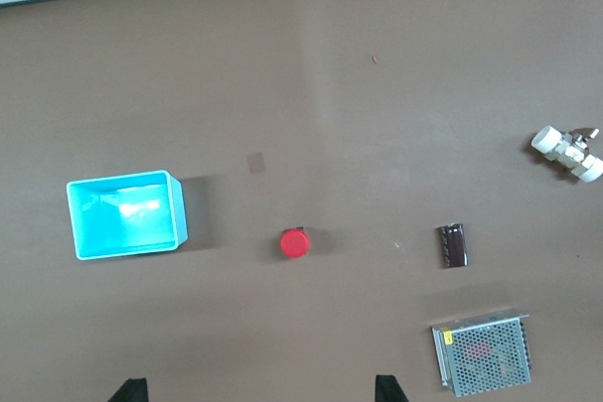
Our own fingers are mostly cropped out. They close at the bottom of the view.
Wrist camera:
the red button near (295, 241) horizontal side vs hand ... right
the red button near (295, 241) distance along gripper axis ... 0.35 meters
